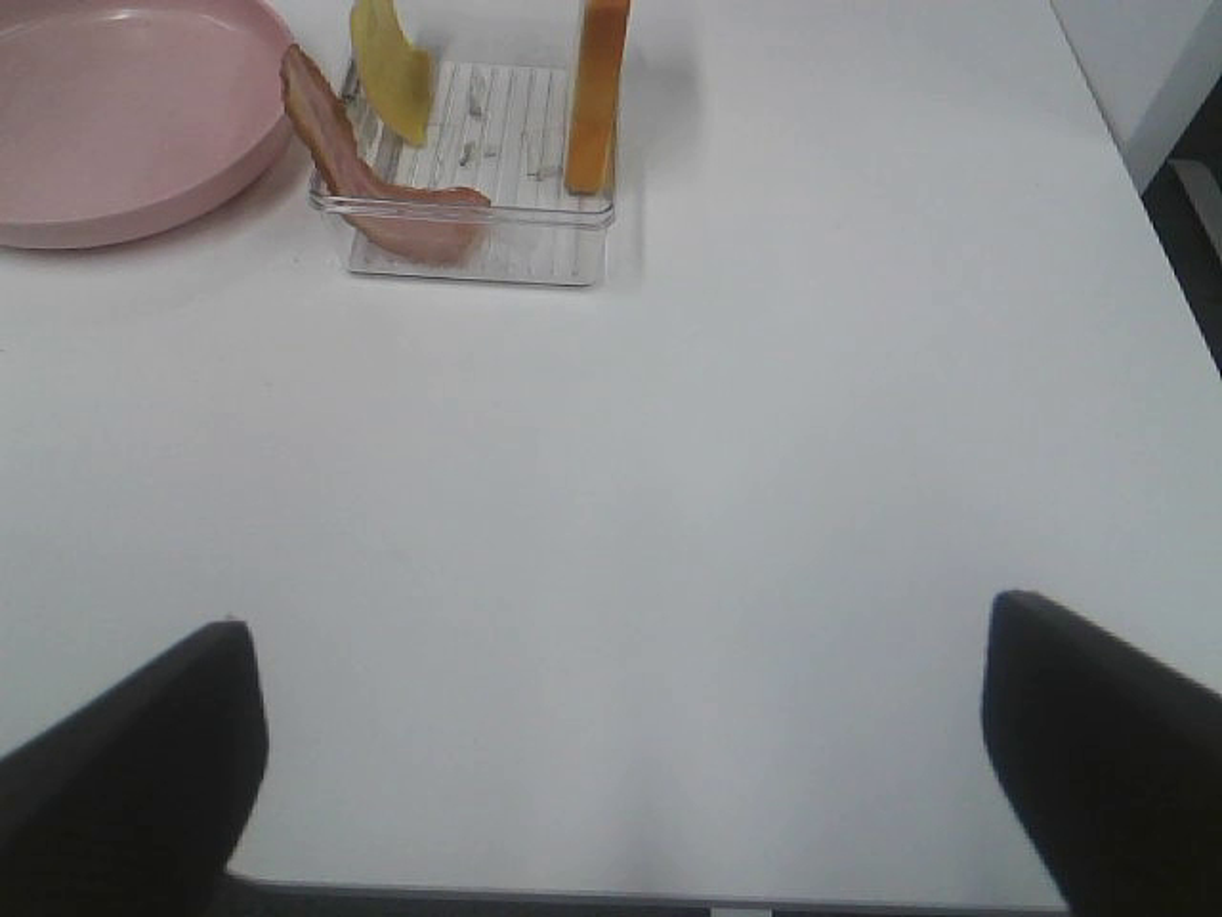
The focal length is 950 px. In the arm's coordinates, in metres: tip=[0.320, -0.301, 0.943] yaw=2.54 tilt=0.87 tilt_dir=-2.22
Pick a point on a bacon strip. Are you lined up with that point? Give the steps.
Bacon strip: pixel (316, 113)
Where the gripper would land if lowered vertically: (560, 844)
Gap right in the image ~ -0.110 m
Gap up in the image ~ 0.284 m
Image right, in the arm's axes = (cos(yaw), sin(yaw)) = (cos(2.54), sin(2.54)) = (-0.824, 0.566)
Image up, in the arm's axes = (-sin(yaw), cos(yaw)) = (-0.566, -0.824)
Move = gap right * image right + gap up * image up = -0.110 * (-0.824, 0.566) + 0.284 * (-0.566, -0.824) = (-0.070, -0.296) m
Goal = tip + move = (0.320, -0.301) + (-0.070, -0.296) = (0.250, -0.597) m
Distance to move = sqrt((-0.070)**2 + (-0.296)**2) = 0.304 m
Lined up (within 0.02 m)? 0.304 >= 0.02, so no
